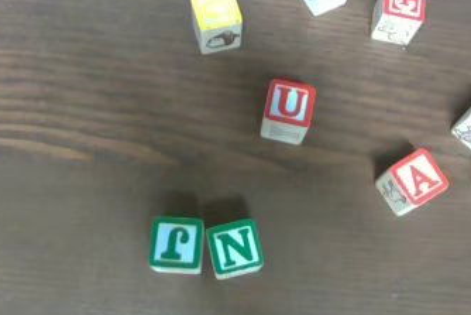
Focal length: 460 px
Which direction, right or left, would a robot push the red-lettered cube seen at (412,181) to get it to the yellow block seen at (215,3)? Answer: left
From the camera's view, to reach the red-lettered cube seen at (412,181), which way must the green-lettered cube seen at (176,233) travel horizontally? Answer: right
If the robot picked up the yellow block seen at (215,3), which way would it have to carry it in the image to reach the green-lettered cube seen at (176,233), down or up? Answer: down
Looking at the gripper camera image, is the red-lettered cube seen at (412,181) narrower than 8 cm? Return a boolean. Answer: true
